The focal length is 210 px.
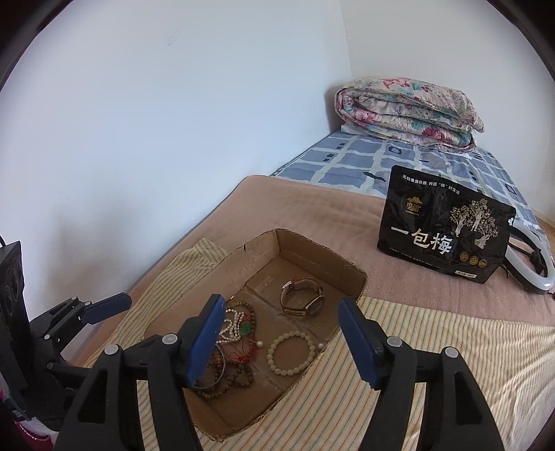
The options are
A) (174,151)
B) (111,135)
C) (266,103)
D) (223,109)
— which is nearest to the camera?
(111,135)

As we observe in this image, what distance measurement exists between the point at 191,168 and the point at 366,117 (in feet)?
2.695

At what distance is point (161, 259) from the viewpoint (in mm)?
421

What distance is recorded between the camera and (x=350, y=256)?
0.349 meters

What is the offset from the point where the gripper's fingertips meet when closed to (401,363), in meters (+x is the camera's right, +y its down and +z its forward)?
(0.044, 0.009, -0.069)

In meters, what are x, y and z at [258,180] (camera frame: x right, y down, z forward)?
(-0.057, -0.167, 0.566)

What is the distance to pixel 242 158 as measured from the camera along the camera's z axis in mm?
556

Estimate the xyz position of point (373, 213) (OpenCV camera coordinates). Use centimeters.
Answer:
(20.1, -6.0, 42.2)

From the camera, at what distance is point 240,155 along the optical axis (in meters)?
0.546

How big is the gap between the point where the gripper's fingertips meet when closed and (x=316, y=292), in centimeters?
17.7

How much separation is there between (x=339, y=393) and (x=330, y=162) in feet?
2.228

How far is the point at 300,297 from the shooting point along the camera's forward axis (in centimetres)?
29.5

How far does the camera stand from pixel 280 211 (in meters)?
0.471

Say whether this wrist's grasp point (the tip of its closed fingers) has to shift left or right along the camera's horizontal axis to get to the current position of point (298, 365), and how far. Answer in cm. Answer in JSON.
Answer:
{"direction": "right", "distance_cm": 2.2}

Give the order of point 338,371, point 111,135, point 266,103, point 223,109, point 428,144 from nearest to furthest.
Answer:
point 338,371 → point 111,135 → point 223,109 → point 266,103 → point 428,144

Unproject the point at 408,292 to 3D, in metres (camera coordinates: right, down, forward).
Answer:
(0.196, 0.078, 0.276)

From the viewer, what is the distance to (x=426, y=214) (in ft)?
0.879

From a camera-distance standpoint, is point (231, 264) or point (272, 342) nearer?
point (272, 342)

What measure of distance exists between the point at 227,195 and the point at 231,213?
0.088 m

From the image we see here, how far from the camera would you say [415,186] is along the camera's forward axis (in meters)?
0.266

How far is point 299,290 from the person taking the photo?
0.302m

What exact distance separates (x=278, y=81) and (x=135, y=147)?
50.6 cm

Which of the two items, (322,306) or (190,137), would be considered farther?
(190,137)

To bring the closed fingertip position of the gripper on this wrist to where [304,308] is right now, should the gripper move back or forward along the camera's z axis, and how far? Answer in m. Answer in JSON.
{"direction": "forward", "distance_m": 0.129}

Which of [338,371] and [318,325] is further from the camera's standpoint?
[318,325]

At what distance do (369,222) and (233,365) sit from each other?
1.157 ft

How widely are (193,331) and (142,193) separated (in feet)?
1.232
